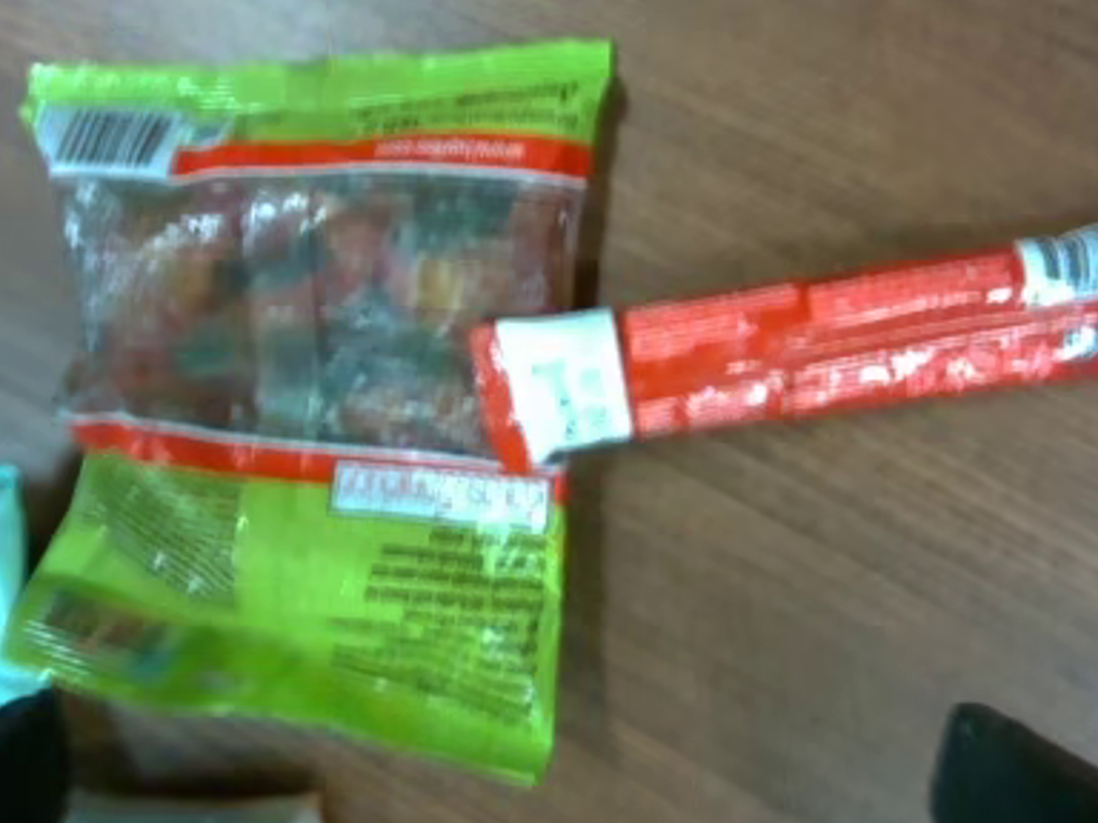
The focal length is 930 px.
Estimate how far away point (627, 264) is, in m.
0.220
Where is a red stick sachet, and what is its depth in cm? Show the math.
Position in the image: (1070, 307)
Edges: (842, 277), (862, 407)
Apparent span = sqrt((862 - 842)^2 + (407 - 277)^2) = 132 px
Actual span ≈ 2.9 cm
Distance from the camera = focal length * actual span / apparent span = 930 * 2.9 / 132 = 20.4 cm
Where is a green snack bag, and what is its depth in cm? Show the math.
Position in the image: (301, 564)
Edges: (262, 712), (320, 60)
Apparent span = sqrt((320 - 262)^2 + (712 - 60)^2) = 655 px
Actual span ≈ 15.8 cm
Distance from the camera = focal length * actual span / apparent span = 930 * 15.8 / 655 = 22.4 cm
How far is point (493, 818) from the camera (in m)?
0.247
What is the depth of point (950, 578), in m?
0.214
